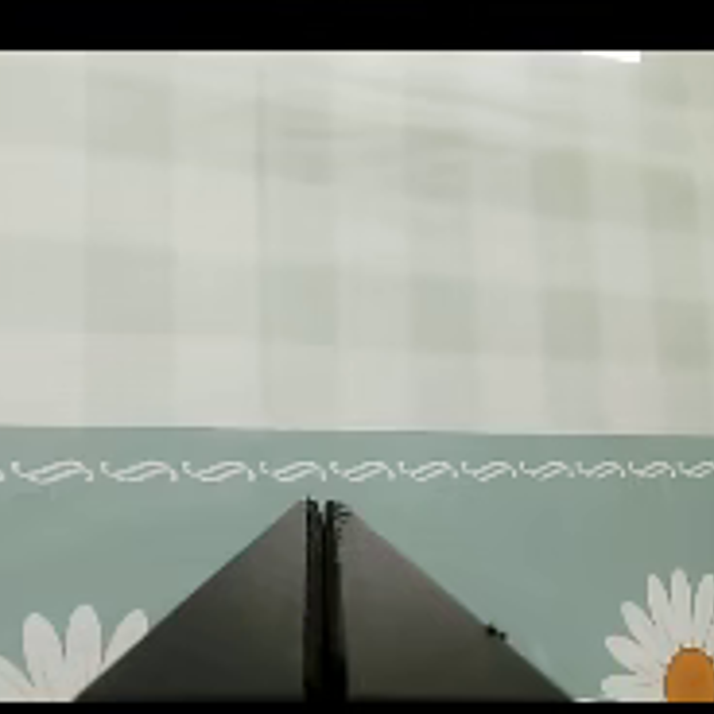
For this image, determine the depth of the spot at pixel column 603, row 467. Answer in a sentence.
Answer:
The depth of the spot at pixel column 603, row 467 is 0.489 metres.
How far does the spot at pixel column 242, row 289 lie from the point of view of this shot? Answer in a sentence.
Answer:
Looking through the camera, the spot at pixel column 242, row 289 is about 0.421 metres away.
I need to know which of the spot at pixel column 498, row 440 and the spot at pixel column 141, row 436 is farther from the camera. Answer in a sentence.
Answer:
Given the spot at pixel column 498, row 440 and the spot at pixel column 141, row 436, the farther one from the lens is the spot at pixel column 498, row 440.
Measure the straight-line distance from the spot at pixel column 141, row 436 to the spot at pixel column 421, row 110. Reply in plain English.
Answer:
Straight-line distance, the spot at pixel column 141, row 436 to the spot at pixel column 421, row 110: 0.222 metres.
What's the straight distance from the spot at pixel column 67, row 568 over to the spot at pixel column 242, row 289? Answer in a sentence.
Answer:
The real-world distance between the spot at pixel column 67, row 568 and the spot at pixel column 242, row 289 is approximately 0.143 metres.
Tell me the distance from the viewpoint to the spot at pixel column 67, row 568. Answer in a sentence.
Answer:
The camera depth at the spot at pixel column 67, row 568 is 0.364 metres.
